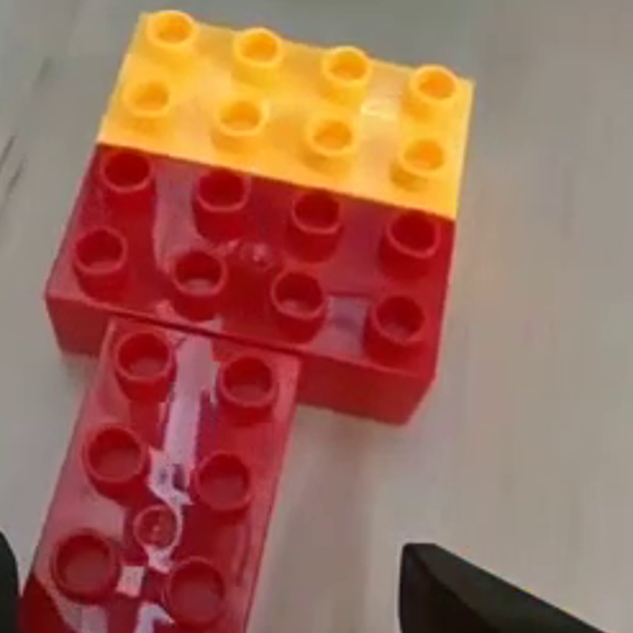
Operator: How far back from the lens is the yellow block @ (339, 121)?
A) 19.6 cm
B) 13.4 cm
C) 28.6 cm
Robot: B) 13.4 cm
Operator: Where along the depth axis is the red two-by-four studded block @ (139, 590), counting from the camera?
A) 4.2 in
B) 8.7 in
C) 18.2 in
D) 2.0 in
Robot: A) 4.2 in
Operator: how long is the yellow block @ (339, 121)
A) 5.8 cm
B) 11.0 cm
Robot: A) 5.8 cm
